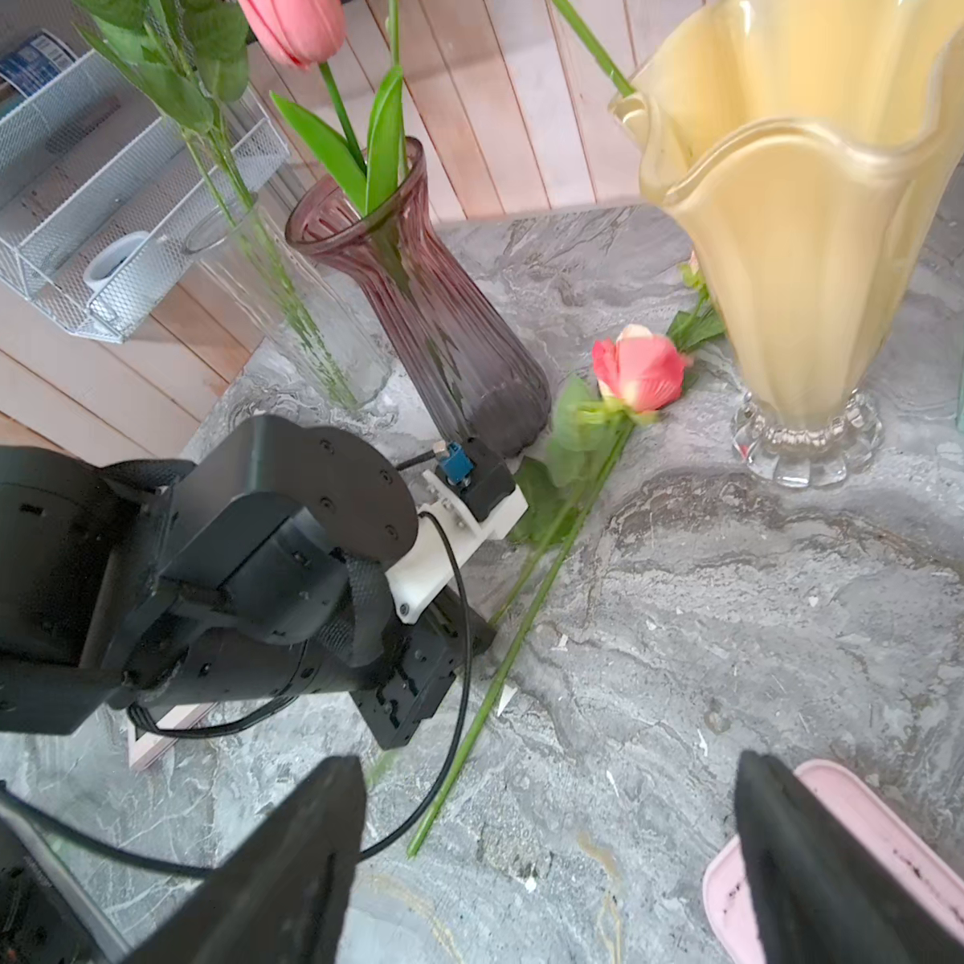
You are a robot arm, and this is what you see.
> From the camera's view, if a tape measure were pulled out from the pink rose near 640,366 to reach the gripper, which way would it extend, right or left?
left
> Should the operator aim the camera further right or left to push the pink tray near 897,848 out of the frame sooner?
left
